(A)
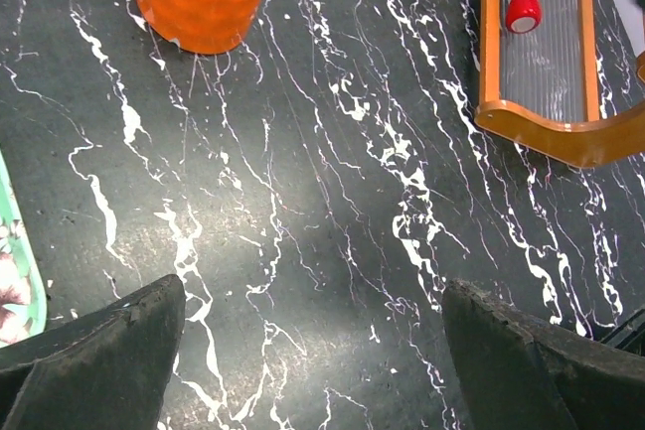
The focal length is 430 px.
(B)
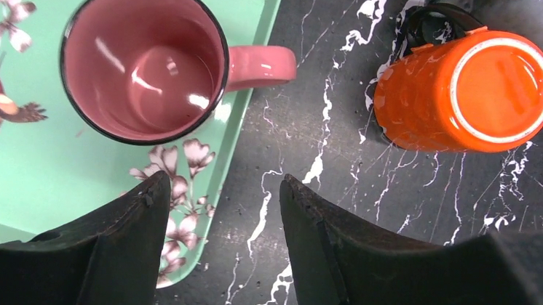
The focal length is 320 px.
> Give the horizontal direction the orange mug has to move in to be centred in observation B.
left
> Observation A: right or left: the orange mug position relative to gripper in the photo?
left
